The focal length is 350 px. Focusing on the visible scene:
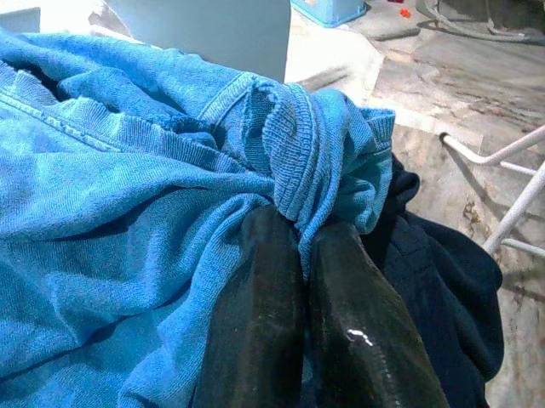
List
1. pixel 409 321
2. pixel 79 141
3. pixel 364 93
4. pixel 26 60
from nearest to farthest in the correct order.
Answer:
pixel 409 321 → pixel 79 141 → pixel 26 60 → pixel 364 93

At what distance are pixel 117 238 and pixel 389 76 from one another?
1.316 m

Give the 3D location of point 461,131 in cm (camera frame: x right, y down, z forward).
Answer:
(59.1, -23.0, 110.1)

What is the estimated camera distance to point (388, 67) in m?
1.276

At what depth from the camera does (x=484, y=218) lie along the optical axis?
92.6cm

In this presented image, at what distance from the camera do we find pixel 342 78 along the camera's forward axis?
1.237 m

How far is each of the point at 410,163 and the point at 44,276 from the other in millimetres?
1042

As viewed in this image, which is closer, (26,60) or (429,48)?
(26,60)

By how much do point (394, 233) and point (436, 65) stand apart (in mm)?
1366

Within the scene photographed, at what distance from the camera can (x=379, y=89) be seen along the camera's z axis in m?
1.207

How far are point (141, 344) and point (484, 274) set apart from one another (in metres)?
0.169

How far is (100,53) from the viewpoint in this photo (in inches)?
5.81

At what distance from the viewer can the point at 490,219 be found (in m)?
0.924

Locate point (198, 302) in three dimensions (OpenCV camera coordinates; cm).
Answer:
(-2.0, 2.6, 9.2)

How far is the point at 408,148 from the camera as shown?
41.70 inches

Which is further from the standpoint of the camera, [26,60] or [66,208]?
[26,60]

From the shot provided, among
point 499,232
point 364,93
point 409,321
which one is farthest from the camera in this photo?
point 364,93

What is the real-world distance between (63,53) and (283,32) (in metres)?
0.265

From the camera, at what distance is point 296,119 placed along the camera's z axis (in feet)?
0.280

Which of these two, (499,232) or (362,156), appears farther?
(499,232)

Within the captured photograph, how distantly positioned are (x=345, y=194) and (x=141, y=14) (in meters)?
0.292

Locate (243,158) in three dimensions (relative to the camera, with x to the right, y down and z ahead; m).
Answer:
(-0.010, -0.015, 0.115)

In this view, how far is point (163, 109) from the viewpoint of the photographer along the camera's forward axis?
0.132 m
